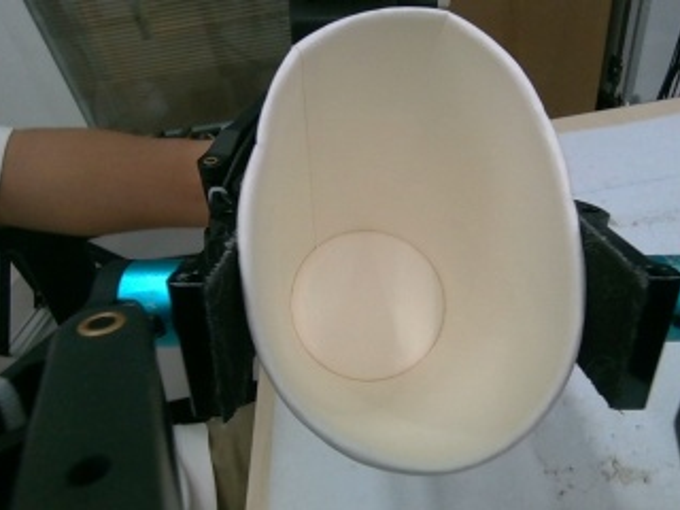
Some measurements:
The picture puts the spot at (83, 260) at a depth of 46.3 centimeters.
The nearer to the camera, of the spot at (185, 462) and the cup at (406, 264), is the cup at (406, 264).
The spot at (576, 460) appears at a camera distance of 22.3 centimeters.
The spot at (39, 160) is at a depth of 35.3 centimeters.
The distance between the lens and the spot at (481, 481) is 22.5 centimeters.
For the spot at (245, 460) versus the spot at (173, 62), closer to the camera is the spot at (245, 460).
